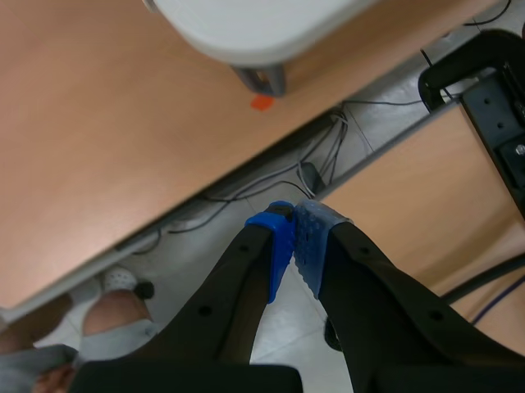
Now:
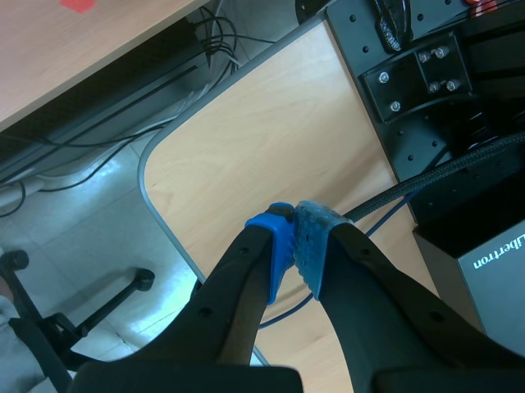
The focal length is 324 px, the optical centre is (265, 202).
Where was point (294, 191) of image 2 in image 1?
[430, 249]
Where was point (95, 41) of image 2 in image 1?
[270, 129]
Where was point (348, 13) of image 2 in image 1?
[482, 97]
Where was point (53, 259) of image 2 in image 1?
[172, 291]
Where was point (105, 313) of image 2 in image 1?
hidden
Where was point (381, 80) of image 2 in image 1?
[517, 152]
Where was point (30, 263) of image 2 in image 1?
[156, 293]
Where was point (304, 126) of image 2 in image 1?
[440, 191]
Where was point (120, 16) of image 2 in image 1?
[291, 111]
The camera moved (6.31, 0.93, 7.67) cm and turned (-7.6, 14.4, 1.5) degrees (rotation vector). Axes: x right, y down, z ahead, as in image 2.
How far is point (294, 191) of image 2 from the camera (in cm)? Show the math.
Match in image 1: (430, 249)
Lens distortion: small
Without the rotation = (430, 249) rotated by (7.6, -14.4, -1.5) degrees = (337, 200)
Parallax in x = 337 − 294 = 43 px
Pixels from centre = 337 − 265 = 72 px
Depth = (focal length × move right − pixels from centre × move ahead) ÷ parallax = (324 × 6.31 − 72 × 7.67) ÷ 43 = (2044.44 − 552.24) ÷ 43 = 1492.2 ÷ 43 = 34.7 cm
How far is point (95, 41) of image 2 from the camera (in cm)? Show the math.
Match in image 1: (270, 129)
Lens distortion: small
Without the rotation = (270, 129) rotated by (7.6, -14.4, -1.5) degrees = (183, 80)
Parallax in x = 183 − 95 = 88 px
Pixels from centre = 183 − 265 = -82 px
Depth = (focal length × move right − pixels from centre × move ahead) ÷ parallax = (324 × 6.31 − (-82) × 7.67) ÷ 88 = (2044.44 − (-628.94)) ÷ 88 = 2673.38 ÷ 88 = 30.4 cm
